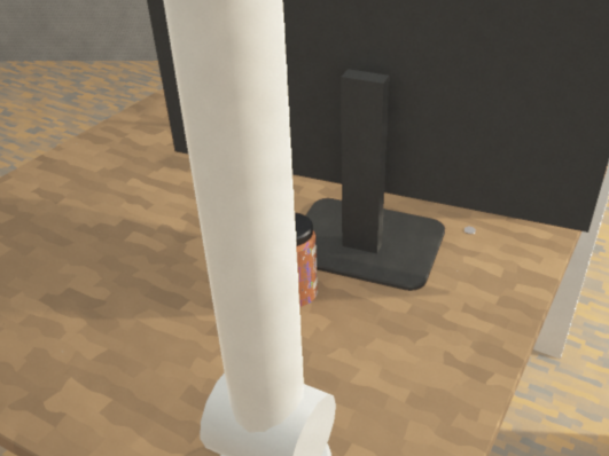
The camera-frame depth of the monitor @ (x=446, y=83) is 0.782 m.
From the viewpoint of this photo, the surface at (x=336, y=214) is 1.032 m away.
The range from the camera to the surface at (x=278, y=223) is 0.450 m.
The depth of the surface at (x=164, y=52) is 0.922 m.
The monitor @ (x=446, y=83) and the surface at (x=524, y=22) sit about 0.118 m from each other.
